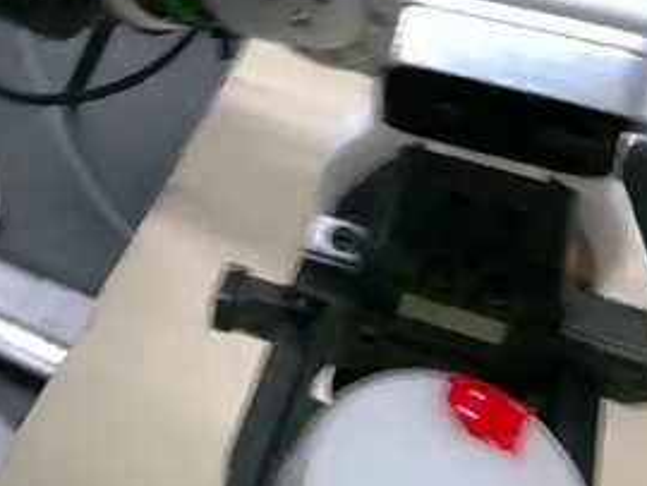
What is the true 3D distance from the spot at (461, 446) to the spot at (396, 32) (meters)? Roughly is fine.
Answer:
roughly 0.06 meters
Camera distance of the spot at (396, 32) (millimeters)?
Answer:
roughly 137 millimeters
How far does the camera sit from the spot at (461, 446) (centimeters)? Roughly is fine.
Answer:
roughly 12 centimeters
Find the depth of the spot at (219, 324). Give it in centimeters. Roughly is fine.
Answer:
roughly 20 centimeters
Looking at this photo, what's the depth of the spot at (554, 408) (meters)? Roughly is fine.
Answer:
roughly 0.17 meters
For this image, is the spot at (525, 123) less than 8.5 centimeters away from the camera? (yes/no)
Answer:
no
